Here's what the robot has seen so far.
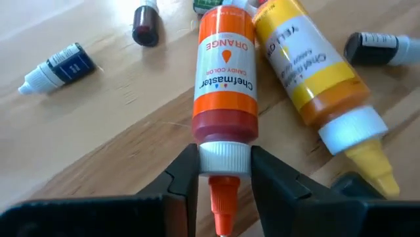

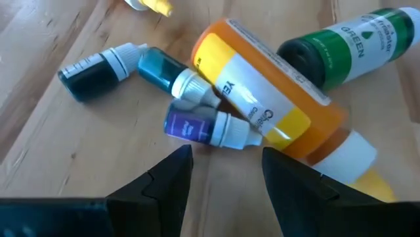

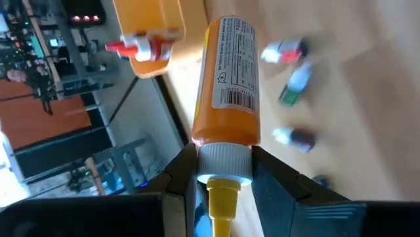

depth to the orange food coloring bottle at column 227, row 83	0.10 m
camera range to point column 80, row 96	4.19 m
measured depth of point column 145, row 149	3.16 m
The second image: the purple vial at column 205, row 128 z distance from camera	0.10 m
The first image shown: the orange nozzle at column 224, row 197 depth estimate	0.10 m
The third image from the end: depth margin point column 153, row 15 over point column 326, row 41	0.04 m
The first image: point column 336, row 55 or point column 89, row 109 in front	Point column 336, row 55
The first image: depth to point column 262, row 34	0.13 m
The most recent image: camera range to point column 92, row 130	4.17 m
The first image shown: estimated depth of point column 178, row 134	0.13 m
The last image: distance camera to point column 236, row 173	0.09 m
